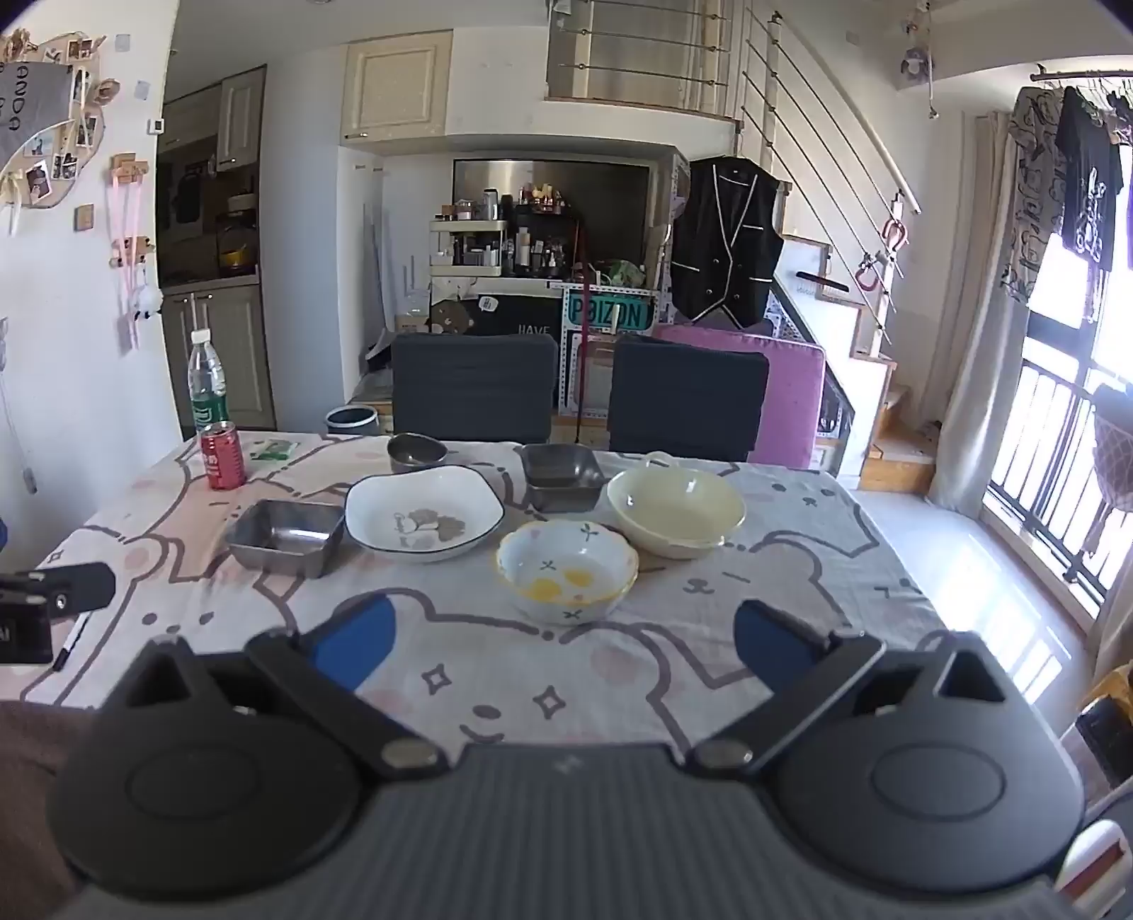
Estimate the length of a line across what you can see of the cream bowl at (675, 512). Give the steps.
Actual span ≈ 16.5 cm
Edge pixels: (607, 485), (732, 530)
Apparent span = sqrt((732 - 607)^2 + (530 - 485)^2) = 133 px
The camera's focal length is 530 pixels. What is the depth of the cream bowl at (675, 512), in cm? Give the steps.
Distance from the camera = focal length * actual span / apparent span = 530 * 16.5 / 133 = 65.8 cm
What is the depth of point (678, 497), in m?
0.679
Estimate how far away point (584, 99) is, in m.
1.708
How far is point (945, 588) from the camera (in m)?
1.750
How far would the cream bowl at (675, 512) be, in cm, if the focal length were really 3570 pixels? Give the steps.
Distance from the camera = focal length * actual span / apparent span = 3570 * 16.5 / 133 = 442.9 cm
